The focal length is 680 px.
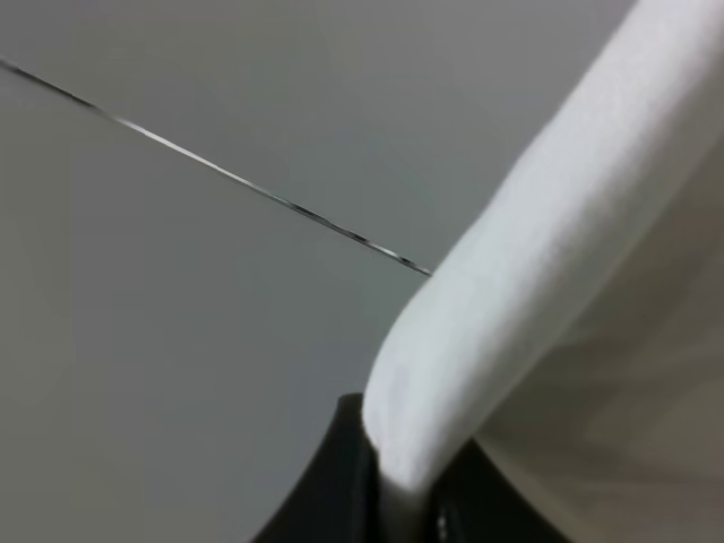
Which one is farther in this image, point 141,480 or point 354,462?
point 141,480

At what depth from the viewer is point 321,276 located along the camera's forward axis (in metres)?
0.43

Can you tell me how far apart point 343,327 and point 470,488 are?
33.3cm

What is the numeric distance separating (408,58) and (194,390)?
0.24 m

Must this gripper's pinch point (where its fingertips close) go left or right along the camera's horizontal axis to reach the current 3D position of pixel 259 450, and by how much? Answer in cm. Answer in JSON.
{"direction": "left", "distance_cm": 6.7}

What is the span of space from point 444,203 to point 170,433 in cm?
21.5

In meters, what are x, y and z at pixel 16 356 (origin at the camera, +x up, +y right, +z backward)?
(-0.046, -0.203, -0.399)

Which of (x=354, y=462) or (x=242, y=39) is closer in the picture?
(x=354, y=462)

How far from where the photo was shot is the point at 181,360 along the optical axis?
16.11 inches

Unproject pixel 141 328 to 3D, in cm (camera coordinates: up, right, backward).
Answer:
(-3.1, -13.6, -41.2)

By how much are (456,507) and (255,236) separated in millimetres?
361

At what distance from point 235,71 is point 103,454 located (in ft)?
0.80

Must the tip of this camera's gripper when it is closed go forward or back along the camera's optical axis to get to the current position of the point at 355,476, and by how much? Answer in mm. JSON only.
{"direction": "back", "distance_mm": 30}

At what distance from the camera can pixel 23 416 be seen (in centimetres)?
39.2

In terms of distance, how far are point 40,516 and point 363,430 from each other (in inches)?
13.68

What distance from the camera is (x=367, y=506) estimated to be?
0.301ft

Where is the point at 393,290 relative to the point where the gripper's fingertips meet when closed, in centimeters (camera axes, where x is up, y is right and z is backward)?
(2.1, 1.2, -30.8)

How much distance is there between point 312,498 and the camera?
0.09m

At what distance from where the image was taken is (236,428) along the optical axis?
1.320ft

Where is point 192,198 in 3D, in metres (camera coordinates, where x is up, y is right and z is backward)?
(0.049, -0.112, -0.436)

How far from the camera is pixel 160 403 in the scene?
0.40 m

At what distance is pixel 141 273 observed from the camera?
42.0 centimetres

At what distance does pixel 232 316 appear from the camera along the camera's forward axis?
0.42m

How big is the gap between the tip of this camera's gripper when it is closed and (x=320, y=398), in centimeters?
29.2

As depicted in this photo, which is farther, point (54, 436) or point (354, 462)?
point (54, 436)
